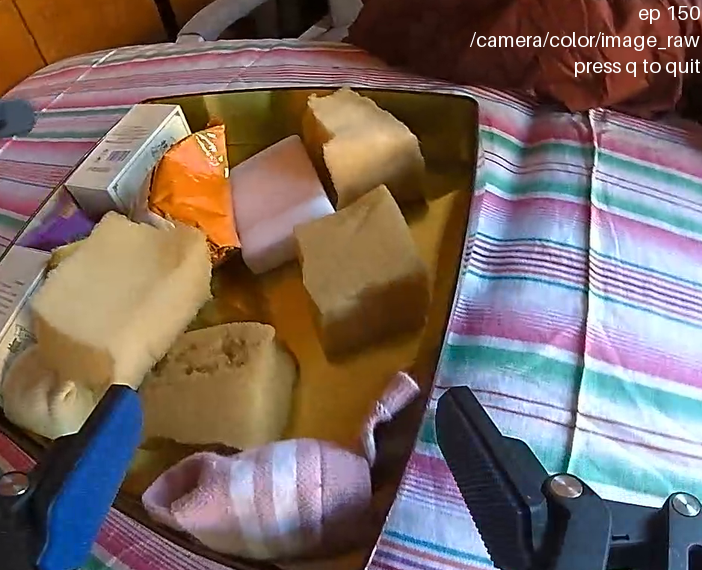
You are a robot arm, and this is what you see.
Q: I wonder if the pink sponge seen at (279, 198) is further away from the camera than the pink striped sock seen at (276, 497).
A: yep
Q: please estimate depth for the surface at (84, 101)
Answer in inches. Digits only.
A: 19.6
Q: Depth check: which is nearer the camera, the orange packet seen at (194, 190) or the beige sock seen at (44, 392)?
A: beige sock
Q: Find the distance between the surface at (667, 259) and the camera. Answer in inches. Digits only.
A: 9.4
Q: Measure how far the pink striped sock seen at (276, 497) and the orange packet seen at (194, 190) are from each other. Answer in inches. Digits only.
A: 6.6
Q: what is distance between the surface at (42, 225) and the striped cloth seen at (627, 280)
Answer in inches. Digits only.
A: 15.0
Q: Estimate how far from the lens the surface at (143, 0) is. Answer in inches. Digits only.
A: 37.8
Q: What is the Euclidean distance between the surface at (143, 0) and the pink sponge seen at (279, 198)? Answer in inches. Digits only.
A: 43.6
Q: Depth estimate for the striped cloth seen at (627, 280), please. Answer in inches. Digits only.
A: 9.2
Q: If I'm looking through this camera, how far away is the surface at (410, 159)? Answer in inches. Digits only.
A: 10.1
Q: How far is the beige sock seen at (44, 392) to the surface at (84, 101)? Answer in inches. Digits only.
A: 18.7
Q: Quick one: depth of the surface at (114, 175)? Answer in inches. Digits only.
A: 10.7
